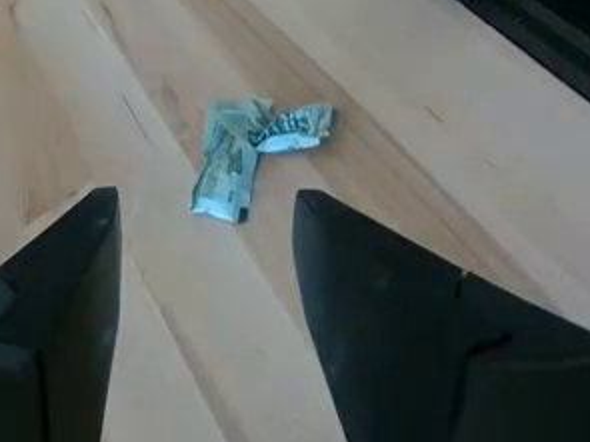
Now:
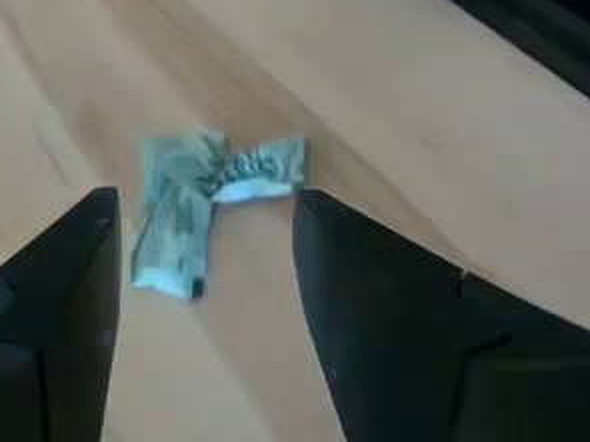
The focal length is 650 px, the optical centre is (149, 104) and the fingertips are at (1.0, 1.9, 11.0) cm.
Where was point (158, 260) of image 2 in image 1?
[213, 193]
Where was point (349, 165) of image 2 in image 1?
[366, 127]
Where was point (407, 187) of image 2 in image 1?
[410, 144]
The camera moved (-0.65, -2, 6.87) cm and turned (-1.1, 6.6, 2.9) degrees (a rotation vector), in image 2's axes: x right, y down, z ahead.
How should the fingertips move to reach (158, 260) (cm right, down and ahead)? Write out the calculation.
Same point in image 1: (213, 193)
Lens distortion: small
Corrected for the turn = (213, 193) rotated by (1.1, -6.6, -2.9) degrees = (142, 178)
Disparity in y = 178 - 260 = -82 px
Pixels from centre = 178 - 104 = 74 px
Depth = (focal length * move down - pixels from centre * move ahead) / disparity = (650 * (-2) - 74 * 6.87) / (-82) = (-1300 - 508.38) / (-82) = -1808.38 / (-82) = 22.1 cm
Right of the camera = (x - centre x) * depth / focal length = (158 - 149) * 22.1 / 650 = 0.3 cm
Down from the camera = (y - centre y) * depth / focal length = (260 - 104) * 22.1 / 650 = 5.3 cm
From the fingertips = (right, down, depth) - fingertips = (0.3, 5.3, 22.1) - (1.0, 1.9, 11.0) = (-0.7, 3.4, 11.1) cm
Between the fingers? no
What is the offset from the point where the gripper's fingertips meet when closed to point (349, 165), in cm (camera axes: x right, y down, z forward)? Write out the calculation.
Same point in image 1: (366, 127)
Lens distortion: small
Corrected for the turn = (366, 127) rotated by (1.1, -6.6, -2.9) degrees = (286, 105)
Disparity in x = 286 - 349 = -63 px
Pixels from centre = 286 - 149 = 137 px
Depth = (focal length * move right - pixels from centre * move ahead) / disparity = (650 * (-0.65) - 137 * 6.87) / (-63) = (-422.5 - 941.19) / (-63) = -1363.69 / (-63) = 21.6 cm
Right of the camera = (x - centre x) * depth / focal length = (349 - 149) * 21.6 / 650 = 6.6 cm
Down from the camera = (y - centre y) * depth / focal length = (165 - 104) * 21.6 / 650 = 2.0 cm
From the fingertips = (right, down, depth) - fingertips = (6.6, 2.0, 21.6) - (1.0, 1.9, 11.0) = (5.6, 0.1, 10.6) cm
Between the fingers? no
